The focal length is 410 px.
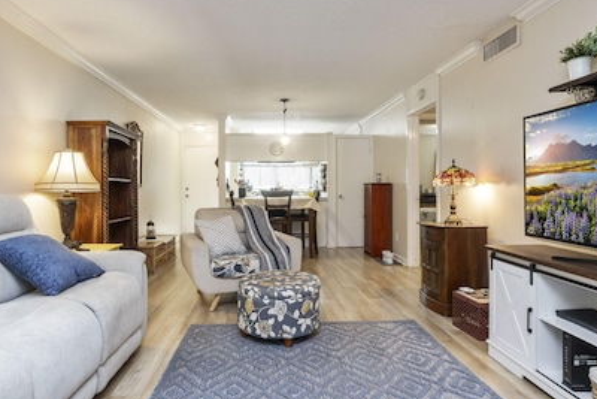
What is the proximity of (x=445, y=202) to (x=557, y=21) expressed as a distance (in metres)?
2.14

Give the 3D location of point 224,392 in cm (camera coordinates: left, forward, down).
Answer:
(40, 226, 103)

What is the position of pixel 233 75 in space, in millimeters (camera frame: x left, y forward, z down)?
(754, 4622, -1431)

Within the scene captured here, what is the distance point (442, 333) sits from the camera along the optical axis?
3191 mm

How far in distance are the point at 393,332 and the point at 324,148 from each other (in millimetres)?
5047

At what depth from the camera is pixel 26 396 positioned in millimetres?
1374

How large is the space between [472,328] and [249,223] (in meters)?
2.26

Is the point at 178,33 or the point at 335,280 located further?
the point at 335,280

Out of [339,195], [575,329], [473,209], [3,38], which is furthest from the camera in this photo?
[339,195]

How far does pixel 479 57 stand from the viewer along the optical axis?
12.0ft

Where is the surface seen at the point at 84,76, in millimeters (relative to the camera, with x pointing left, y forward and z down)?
(2175, 4019, -1244)

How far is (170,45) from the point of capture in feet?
11.7

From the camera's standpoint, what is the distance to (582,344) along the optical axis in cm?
219

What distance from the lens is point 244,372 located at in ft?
8.19

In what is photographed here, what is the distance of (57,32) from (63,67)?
437mm

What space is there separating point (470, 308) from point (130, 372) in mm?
2397

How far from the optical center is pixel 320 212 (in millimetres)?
7664

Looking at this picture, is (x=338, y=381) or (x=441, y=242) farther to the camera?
(x=441, y=242)

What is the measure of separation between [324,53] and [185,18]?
1.42 m

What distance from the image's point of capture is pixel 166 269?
18.1ft

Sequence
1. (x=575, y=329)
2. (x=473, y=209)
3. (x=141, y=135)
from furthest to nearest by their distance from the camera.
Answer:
(x=141, y=135) → (x=473, y=209) → (x=575, y=329)

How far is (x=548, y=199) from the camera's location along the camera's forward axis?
2.51 meters

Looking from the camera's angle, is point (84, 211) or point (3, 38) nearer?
point (3, 38)
